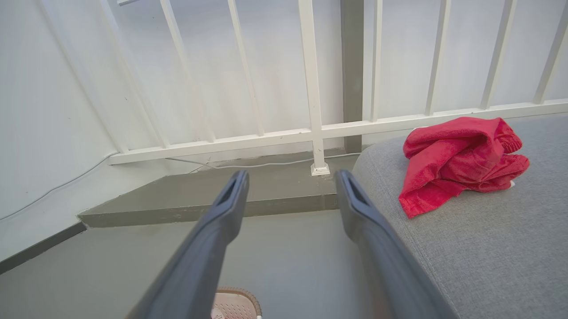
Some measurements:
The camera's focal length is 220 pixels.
Operator: Need depth of pixel (373, 162) from the camera. Round it. Tell me briefly.
Robot: About 45 cm from the camera.
Operator: If you measured straight from pixel (415, 120) to pixel (490, 282) with a ruler, what would you get? Round it. Tell me briefly.
Robot: Best guess: 65 cm.
Operator: What depth would a depth sensor at the camera report for pixel (463, 102)? Round it. Tell me briefly.
Robot: Roughly 96 cm from the viewpoint.
Operator: Pixel (453, 246) or pixel (56, 171), which one's closer? Tell me briefly.
Robot: Pixel (453, 246) is closer.
